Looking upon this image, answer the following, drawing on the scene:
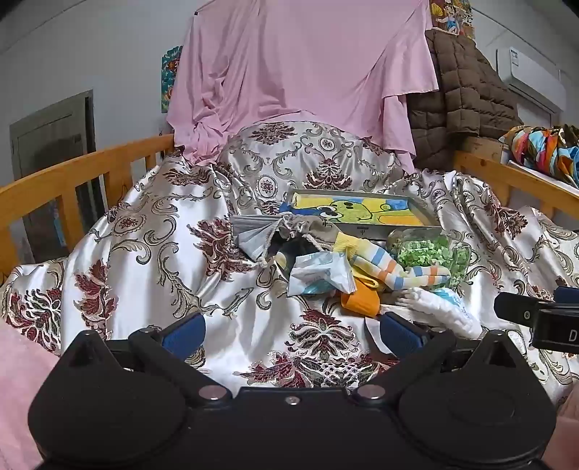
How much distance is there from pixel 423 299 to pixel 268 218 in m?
0.293

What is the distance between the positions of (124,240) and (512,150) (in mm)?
1048

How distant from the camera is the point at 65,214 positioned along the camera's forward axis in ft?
1.199

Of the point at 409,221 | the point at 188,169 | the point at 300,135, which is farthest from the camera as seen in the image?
the point at 300,135

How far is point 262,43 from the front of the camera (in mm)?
1030

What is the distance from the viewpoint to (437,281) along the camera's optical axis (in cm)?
30.9

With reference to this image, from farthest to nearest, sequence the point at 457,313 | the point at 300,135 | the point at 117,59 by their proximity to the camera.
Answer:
the point at 117,59 → the point at 300,135 → the point at 457,313

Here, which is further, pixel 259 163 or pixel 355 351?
pixel 259 163

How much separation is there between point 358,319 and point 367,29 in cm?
143.3

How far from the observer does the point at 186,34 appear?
39.12 inches

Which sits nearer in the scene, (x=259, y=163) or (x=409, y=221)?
(x=409, y=221)

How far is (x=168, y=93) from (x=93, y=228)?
1.107 m

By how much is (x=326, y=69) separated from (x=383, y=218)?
91.2cm

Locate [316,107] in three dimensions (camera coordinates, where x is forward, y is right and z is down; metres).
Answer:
(1.152, 0.110, -0.670)

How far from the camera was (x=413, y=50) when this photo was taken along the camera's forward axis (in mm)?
820

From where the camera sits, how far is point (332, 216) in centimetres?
66.4

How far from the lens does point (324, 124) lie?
966 millimetres

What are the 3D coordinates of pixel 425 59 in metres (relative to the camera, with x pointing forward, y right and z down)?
(0.800, 0.540, -0.774)

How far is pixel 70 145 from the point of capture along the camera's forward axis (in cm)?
112.7

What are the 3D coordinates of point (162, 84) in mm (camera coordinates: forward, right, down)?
(1106, -684, -862)

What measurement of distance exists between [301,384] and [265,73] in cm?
130.4

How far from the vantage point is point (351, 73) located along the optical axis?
1109 mm

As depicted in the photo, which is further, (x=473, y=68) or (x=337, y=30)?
(x=337, y=30)
